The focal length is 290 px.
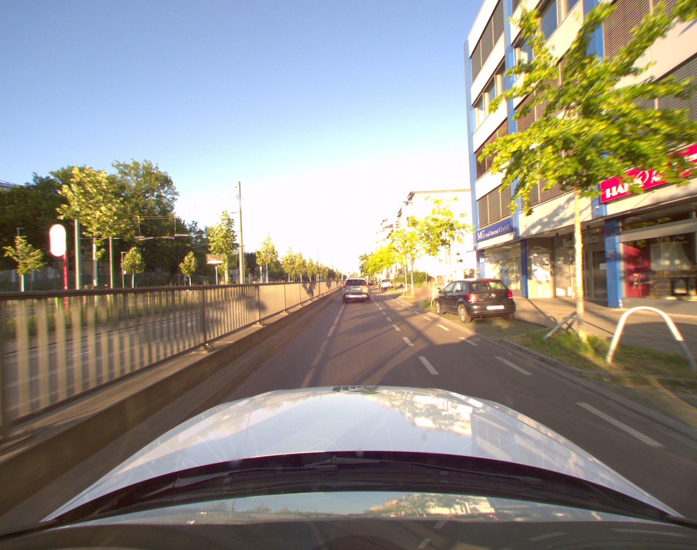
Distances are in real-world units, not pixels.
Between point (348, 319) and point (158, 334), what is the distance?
7.79 metres

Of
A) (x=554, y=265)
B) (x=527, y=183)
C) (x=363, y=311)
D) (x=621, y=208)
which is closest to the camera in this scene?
(x=527, y=183)

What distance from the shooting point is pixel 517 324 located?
8489 millimetres

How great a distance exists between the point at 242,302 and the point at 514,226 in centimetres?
1444

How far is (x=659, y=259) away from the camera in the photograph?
9.20m

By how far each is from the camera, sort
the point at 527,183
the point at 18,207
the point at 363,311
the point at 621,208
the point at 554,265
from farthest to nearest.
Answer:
1. the point at 18,207
2. the point at 554,265
3. the point at 363,311
4. the point at 621,208
5. the point at 527,183

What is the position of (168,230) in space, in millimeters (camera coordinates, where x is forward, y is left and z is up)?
(51017, 32042, 7813)

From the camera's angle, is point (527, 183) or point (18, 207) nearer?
point (527, 183)

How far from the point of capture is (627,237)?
9.15 m

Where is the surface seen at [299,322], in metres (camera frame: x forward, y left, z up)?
(9.41, 1.66, -1.54)

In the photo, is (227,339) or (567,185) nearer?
(227,339)

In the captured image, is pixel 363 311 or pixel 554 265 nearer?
pixel 363 311

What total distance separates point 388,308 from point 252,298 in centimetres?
944

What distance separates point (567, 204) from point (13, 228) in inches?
2366

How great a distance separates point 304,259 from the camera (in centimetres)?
4958

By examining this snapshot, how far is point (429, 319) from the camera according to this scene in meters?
10.5

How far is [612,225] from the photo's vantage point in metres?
9.54

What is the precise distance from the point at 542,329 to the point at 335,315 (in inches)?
296

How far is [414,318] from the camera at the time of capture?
1087cm

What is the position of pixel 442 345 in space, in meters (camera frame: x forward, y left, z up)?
(6.46, -2.13, -1.58)

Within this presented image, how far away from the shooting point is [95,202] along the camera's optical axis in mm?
10116

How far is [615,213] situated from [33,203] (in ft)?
207

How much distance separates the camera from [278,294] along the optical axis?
860 centimetres
